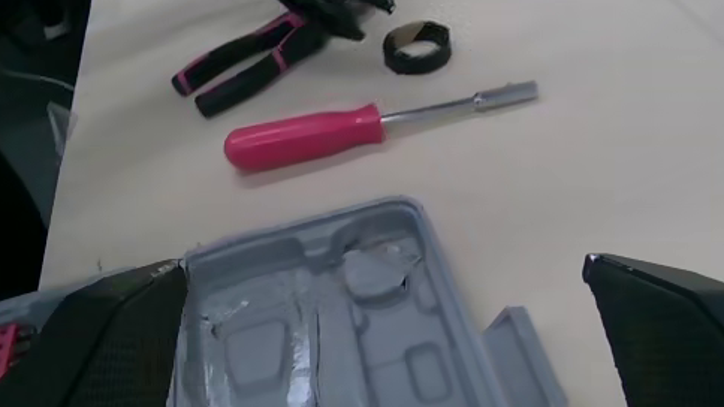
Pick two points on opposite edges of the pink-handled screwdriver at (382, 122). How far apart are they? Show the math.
Actual size ≈ 17.9 cm
Opposite edges: (226, 154), (537, 92)
Size in pixels = sqrt((537 - 226)^2 + (154 - 92)^2) = 317 px
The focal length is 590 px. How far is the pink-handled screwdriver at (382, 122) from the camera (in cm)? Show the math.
Distance = focal length * actual size / size in pixels = 590 * 17.9 / 317 = 33.3 cm
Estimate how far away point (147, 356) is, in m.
0.081
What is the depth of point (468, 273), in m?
0.267
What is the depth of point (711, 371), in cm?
6.9
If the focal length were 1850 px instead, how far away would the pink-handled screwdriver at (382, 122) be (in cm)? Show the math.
Distance = focal length * actual size / size in pixels = 1850 * 17.9 / 317 = 104.5 cm
